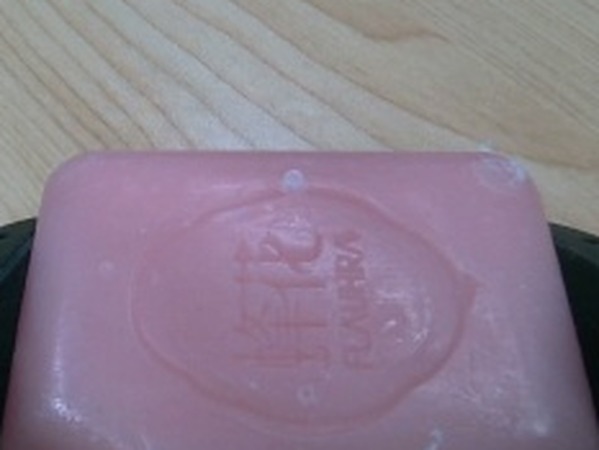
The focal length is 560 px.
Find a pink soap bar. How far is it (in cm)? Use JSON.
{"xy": [296, 366], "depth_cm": 6.8}
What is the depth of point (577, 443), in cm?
6.6
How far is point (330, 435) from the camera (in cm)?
6.5
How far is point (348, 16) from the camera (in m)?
0.139
